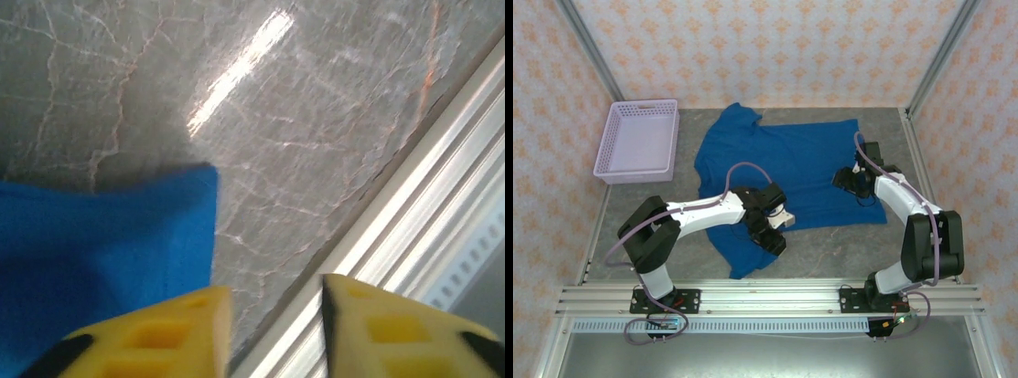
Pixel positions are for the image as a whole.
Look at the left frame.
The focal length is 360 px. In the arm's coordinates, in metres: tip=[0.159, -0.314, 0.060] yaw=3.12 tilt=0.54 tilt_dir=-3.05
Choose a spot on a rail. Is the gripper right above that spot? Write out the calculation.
Rail: pixel (439, 177)
Spot straight below the gripper: (213, 217)
Gap right in the image ≈ 0.132 m
Gap up in the image ≈ -0.019 m, after correcting for the viewing angle (in raw pixels, the point is above the landing spot)
Image right, in the arm's axes = (cos(yaw), sin(yaw)) = (cos(3.12), sin(3.12)) = (-1.000, 0.022)
Image up, in the arm's axes = (-sin(yaw), cos(yaw)) = (-0.022, -1.000)
Move = gap right × image right + gap up × image up = 0.132 × (-1.000, 0.022) + (-0.019) × (-0.022, -1.000) = (-0.132, 0.022) m
Target = tip + move = (0.159, -0.314) + (-0.132, 0.022) = (0.027, -0.292) m
Length of the move = √((-0.132)² + 0.022²) = 0.134 m
Lined up (within 0.02 m)? 0.134 ≥ 0.02, so no
